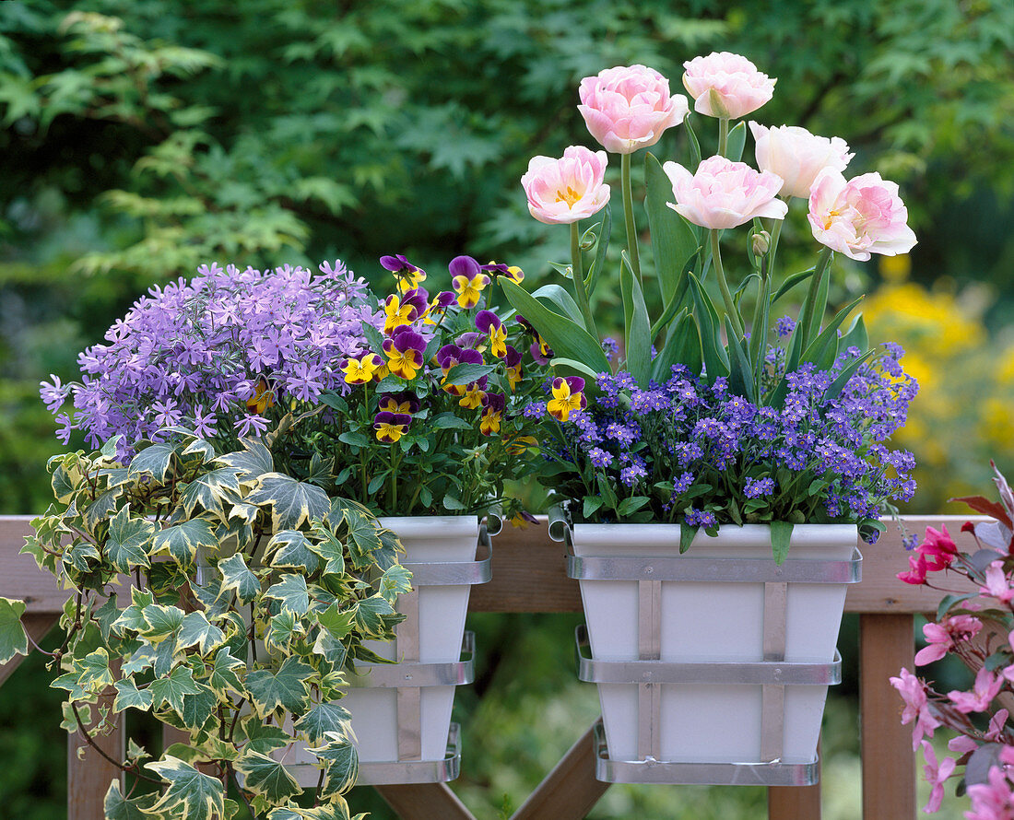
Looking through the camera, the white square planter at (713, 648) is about 875 mm away.
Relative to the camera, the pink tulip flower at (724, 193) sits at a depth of 817 mm.
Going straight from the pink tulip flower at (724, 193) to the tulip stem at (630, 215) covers 112 mm.
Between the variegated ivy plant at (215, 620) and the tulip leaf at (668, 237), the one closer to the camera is the variegated ivy plant.
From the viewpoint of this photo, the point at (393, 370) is 843 mm away.
